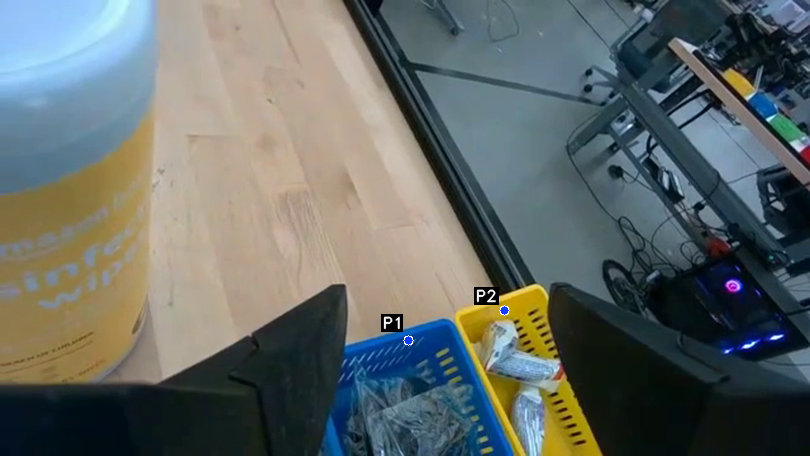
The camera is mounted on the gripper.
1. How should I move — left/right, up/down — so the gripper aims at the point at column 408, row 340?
0.010 m to the left and 0.113 m down to line up with the point at column 408, row 340.
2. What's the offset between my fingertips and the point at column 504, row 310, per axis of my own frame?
0.072 m to the right, 0.131 m down and 0.207 m forward to get there.
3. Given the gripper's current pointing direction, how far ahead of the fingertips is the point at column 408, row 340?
Something like 0.140 m.
